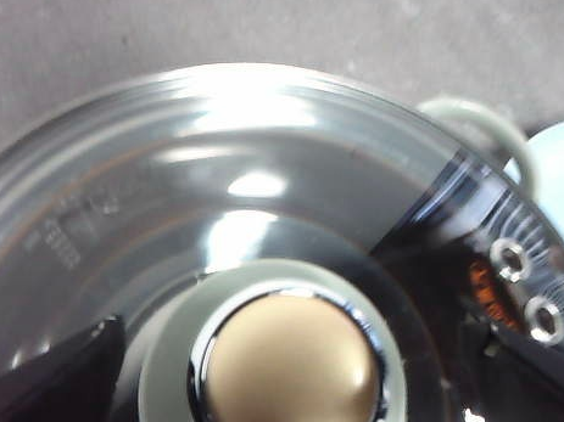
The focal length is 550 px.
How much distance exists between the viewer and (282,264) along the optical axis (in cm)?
14.5

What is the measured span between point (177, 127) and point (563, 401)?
0.544ft

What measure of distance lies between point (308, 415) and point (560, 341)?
10.7 cm

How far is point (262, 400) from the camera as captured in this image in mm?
120

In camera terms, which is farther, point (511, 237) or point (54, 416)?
point (511, 237)

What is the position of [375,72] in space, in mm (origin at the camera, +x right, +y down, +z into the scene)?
(67, -100, 398)

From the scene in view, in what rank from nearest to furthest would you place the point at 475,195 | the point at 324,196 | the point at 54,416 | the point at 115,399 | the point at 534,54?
the point at 54,416, the point at 115,399, the point at 475,195, the point at 324,196, the point at 534,54

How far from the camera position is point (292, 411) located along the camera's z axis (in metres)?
0.12

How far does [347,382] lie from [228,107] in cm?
13.1

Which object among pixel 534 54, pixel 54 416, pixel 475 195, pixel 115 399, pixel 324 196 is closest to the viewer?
pixel 54 416

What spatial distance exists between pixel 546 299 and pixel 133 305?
155mm

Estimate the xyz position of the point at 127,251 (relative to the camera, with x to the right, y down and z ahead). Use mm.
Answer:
(-62, 16, 224)

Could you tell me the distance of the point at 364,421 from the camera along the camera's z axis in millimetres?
121

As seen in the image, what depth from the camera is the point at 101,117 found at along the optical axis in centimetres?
20.6

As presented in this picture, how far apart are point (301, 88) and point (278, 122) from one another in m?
0.02

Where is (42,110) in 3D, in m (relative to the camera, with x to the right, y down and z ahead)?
(-0.151, -0.064, 0.355)

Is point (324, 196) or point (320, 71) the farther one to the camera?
point (320, 71)

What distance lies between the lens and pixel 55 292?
0.21m

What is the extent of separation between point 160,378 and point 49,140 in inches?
4.27

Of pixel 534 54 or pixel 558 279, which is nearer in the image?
pixel 558 279

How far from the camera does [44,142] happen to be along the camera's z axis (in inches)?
7.90

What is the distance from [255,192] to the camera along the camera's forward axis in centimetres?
23.3

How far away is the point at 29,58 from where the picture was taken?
36.8cm
